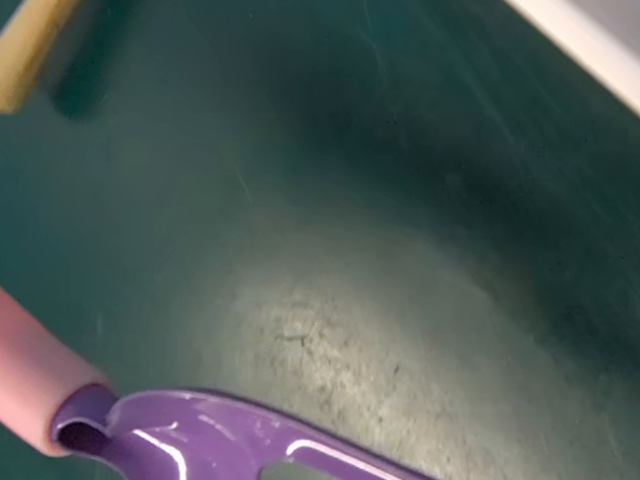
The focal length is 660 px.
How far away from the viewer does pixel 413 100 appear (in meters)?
0.234

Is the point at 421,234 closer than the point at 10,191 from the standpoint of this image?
Yes

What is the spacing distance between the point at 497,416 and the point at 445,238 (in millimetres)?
58

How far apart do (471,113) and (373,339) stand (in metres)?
0.083

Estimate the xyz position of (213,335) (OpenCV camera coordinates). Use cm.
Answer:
(-3.9, 3.4, 28.2)

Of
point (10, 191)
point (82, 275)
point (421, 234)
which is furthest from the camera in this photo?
point (10, 191)

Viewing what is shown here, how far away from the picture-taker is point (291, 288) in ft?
0.858

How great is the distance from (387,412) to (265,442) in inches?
4.44

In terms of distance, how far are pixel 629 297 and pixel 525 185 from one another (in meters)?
0.048

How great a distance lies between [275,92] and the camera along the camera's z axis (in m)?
0.267

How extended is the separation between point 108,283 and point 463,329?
16.5cm

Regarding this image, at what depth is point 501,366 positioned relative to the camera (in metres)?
0.215

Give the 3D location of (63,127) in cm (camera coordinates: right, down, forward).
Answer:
(-11.1, -4.9, 33.3)

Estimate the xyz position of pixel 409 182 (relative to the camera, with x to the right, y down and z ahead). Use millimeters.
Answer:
(33, -20, 235)

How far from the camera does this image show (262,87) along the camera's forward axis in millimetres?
271

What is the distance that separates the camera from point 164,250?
298mm

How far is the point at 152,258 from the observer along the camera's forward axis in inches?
11.87

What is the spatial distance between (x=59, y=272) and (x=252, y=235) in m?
0.108

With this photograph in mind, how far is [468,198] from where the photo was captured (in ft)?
0.728

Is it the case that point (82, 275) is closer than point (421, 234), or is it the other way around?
point (421, 234)

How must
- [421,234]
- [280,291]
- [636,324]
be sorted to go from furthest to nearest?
[280,291]
[421,234]
[636,324]

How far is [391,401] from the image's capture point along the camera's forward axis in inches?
9.36

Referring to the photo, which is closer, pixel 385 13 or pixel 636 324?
pixel 636 324
